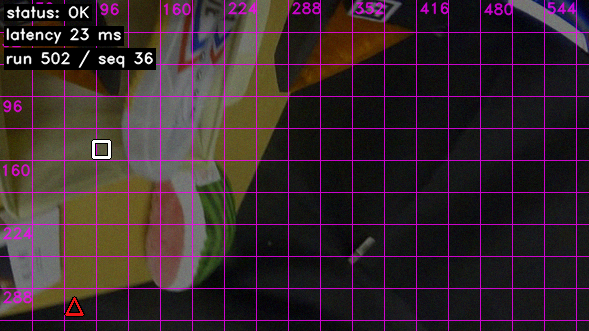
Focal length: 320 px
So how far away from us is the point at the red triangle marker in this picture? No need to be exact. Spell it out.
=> Twenty-one inches
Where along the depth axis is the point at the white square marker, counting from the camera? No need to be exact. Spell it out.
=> Ten inches
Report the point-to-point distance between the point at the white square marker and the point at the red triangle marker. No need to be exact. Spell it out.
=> Twenty-two inches
